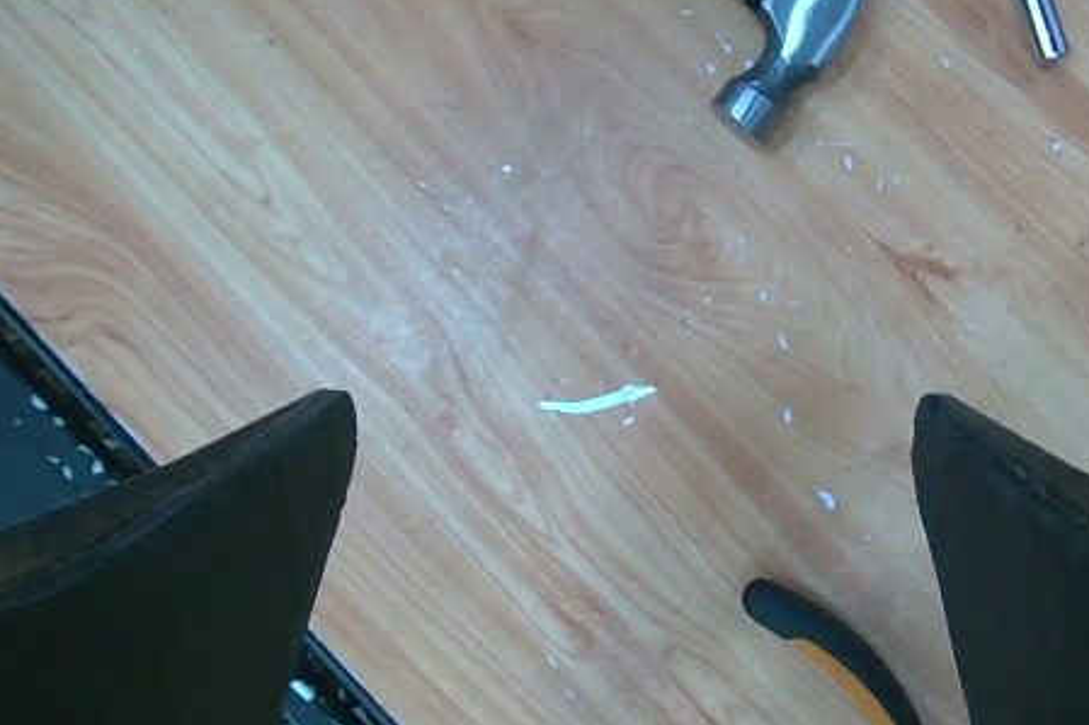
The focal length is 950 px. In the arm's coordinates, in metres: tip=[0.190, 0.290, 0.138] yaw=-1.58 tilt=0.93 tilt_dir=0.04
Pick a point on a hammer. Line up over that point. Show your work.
Hammer: at (808, 15)
Going straight down, the gripper lands at: (673, 387)
Gap right in the image ≈ 0.038 m
Gap up in the image ≈ 0.101 m
Image right, in the arm's axes = (cos(yaw), sin(yaw)) = (cos(-1.58), sin(-1.58)) = (-0.009, -1.000)
Image up, in the arm's axes = (-sin(yaw), cos(yaw)) = (1.000, -0.009)
Move = gap right × image right + gap up × image up = 0.038 × (-0.009, -1.000) + 0.101 × (1.000, -0.009) = (0.101, -0.039) m
New position = tip + move = (0.190, 0.290) + (0.101, -0.039) = (0.291, 0.251) m
Distance to move = √(0.101² + (-0.039)²) = 0.108 m
Already lined up (within 0.02 m)? 0.108 ≥ 0.02, so no
